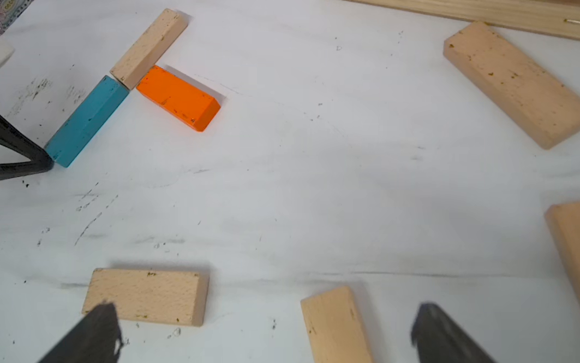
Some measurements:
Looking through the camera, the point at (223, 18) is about 14 in away.
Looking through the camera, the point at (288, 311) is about 9 in away.
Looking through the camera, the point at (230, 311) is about 10 in away.
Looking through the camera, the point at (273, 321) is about 9 in away.
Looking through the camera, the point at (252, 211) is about 11 in away.
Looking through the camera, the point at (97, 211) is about 12 in away.
